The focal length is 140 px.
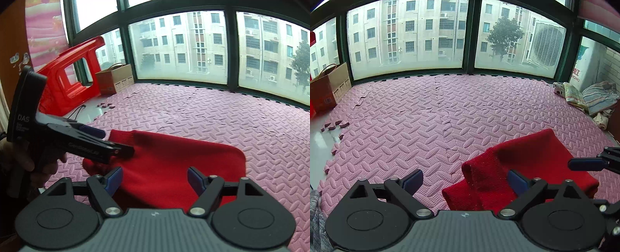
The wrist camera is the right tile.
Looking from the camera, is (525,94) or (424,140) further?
(525,94)

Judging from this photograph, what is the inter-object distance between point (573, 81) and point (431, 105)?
3.660ft

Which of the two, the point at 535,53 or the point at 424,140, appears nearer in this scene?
the point at 424,140

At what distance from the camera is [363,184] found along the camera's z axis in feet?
0.249

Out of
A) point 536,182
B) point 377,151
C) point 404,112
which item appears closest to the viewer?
point 536,182

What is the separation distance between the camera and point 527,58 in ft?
2.176

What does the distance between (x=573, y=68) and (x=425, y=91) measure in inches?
35.83

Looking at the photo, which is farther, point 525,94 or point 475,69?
point 475,69

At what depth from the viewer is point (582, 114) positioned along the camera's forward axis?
0.468m

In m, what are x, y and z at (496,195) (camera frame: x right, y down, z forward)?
(0.029, 0.057, 0.131)

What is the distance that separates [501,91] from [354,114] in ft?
1.675

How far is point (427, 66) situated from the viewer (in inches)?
23.63

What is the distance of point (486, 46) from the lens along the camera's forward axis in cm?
58.5

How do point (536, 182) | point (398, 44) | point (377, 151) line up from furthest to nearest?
point (398, 44) → point (377, 151) → point (536, 182)

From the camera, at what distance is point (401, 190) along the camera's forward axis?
0.077 metres

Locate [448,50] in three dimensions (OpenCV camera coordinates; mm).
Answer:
(-78, -391, 570)

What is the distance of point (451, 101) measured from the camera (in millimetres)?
413

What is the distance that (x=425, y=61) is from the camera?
0.580m

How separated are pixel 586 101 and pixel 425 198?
2.476 feet

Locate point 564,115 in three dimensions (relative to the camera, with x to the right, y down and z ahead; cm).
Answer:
(35.9, -7.8, 43.3)

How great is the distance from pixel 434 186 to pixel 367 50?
0.665m

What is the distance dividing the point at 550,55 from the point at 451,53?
59.6 cm

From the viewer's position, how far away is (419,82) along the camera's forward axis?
50.3cm
